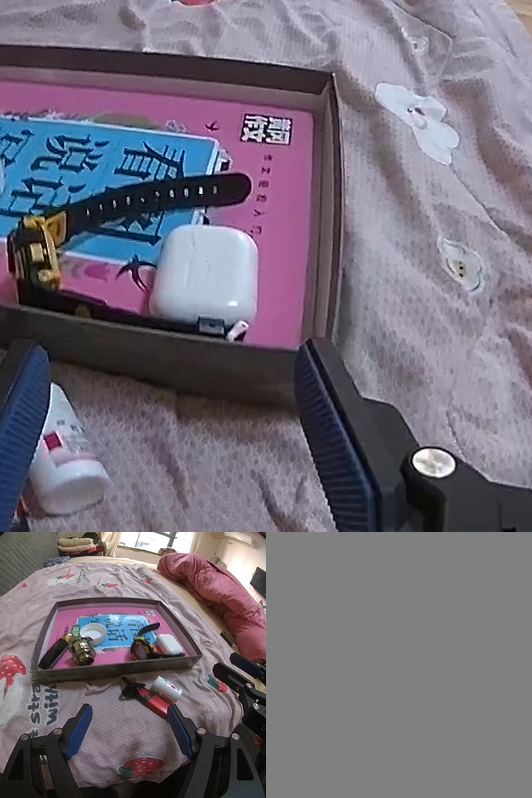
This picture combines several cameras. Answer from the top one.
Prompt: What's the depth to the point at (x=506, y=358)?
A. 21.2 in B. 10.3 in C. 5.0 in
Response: B. 10.3 in

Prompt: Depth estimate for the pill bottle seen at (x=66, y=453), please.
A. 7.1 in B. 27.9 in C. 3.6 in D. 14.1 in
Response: A. 7.1 in

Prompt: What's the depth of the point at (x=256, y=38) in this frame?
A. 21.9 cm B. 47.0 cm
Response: B. 47.0 cm

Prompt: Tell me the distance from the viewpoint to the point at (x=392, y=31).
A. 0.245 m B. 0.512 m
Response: B. 0.512 m

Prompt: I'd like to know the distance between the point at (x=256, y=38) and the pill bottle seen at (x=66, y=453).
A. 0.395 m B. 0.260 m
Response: A. 0.395 m

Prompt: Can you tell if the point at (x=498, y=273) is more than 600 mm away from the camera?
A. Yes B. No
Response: B. No

